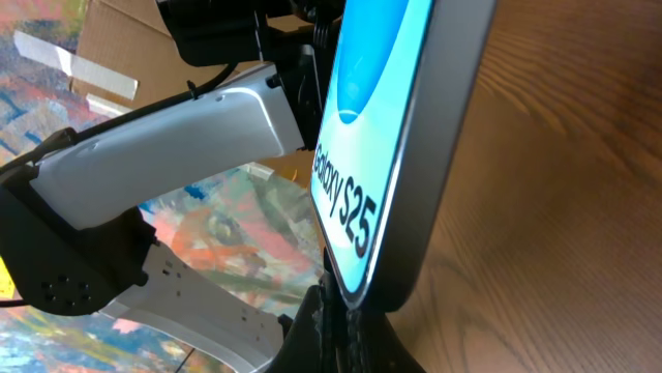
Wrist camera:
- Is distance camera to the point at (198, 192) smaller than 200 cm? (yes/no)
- yes
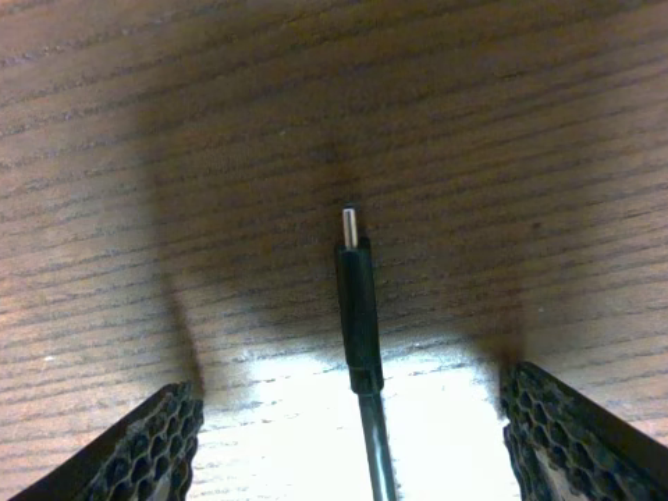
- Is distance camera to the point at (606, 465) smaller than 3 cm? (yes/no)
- no
